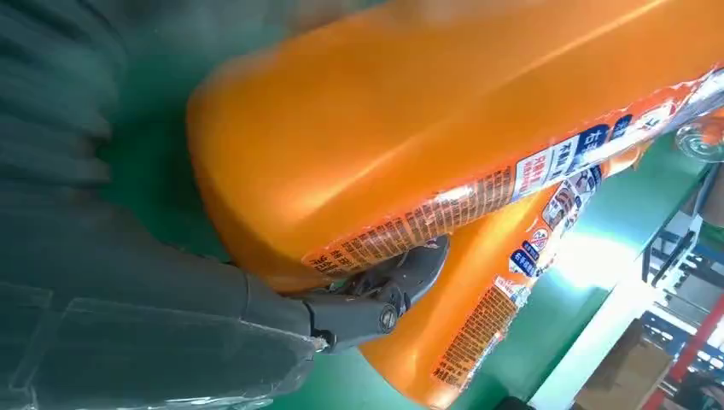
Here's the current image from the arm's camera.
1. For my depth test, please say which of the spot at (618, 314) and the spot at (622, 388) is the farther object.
the spot at (622, 388)
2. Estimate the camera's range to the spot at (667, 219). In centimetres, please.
67.7 cm
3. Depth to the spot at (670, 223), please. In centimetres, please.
71.2 cm
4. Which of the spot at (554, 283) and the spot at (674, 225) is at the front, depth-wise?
the spot at (554, 283)
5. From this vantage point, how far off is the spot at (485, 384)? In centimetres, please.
48.4 cm
